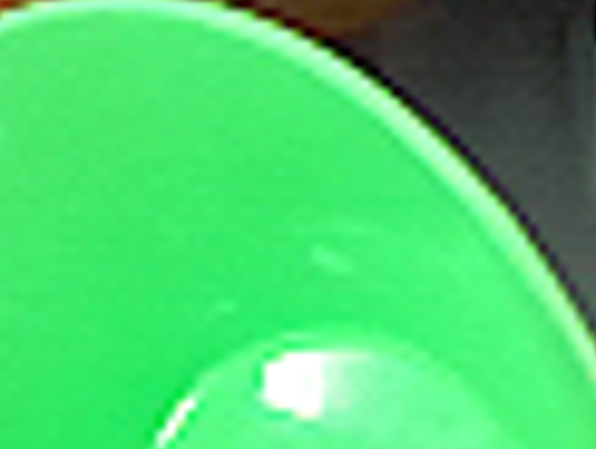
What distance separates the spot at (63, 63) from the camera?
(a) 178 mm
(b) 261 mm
a
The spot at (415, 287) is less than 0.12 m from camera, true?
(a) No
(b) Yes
a
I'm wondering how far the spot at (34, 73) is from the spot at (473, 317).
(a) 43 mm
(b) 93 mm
b
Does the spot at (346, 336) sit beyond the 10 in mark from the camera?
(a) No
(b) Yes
a
